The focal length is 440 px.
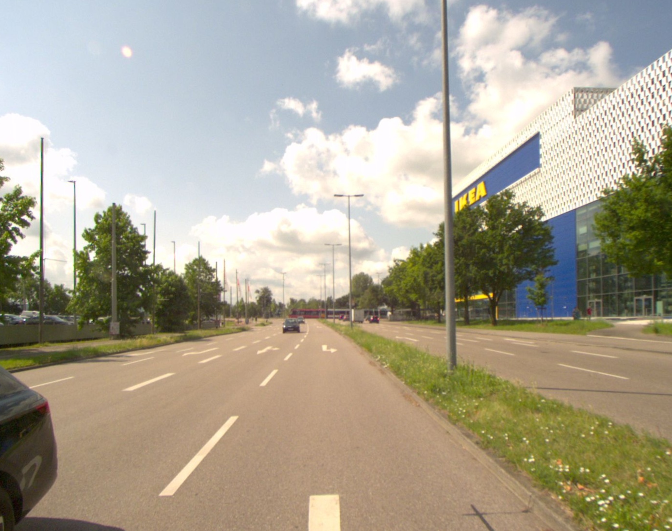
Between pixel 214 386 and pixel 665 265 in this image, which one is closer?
pixel 214 386

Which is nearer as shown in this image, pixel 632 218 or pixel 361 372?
pixel 361 372

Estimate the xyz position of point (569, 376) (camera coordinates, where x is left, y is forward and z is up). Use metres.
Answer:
(-6.07, 11.46, -2.93)

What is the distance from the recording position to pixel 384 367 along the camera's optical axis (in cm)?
1202

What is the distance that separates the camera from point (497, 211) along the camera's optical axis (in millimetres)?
48704

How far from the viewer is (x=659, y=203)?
86.1 feet

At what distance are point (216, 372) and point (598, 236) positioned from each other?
1274 inches

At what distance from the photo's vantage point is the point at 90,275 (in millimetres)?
32444

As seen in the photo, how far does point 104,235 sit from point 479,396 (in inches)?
1339

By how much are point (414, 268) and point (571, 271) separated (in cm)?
2207

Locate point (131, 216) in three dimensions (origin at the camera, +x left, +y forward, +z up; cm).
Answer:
(1598, 3447, 371)

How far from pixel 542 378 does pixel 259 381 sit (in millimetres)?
7116

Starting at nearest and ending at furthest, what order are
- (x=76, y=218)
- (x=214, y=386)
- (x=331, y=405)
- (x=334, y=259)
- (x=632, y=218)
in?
1. (x=331, y=405)
2. (x=214, y=386)
3. (x=632, y=218)
4. (x=76, y=218)
5. (x=334, y=259)

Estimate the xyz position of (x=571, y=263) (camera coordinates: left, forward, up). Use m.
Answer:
(-33.01, 63.84, -0.03)

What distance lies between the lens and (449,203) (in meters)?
9.20

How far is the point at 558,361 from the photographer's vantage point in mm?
15134

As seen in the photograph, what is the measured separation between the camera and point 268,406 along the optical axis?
790 cm

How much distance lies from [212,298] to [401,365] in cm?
5232

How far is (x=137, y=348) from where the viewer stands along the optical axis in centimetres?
2296

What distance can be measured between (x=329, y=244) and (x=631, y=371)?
5541 centimetres

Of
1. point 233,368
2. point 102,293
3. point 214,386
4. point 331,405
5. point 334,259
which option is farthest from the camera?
point 334,259

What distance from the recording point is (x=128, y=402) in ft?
28.6
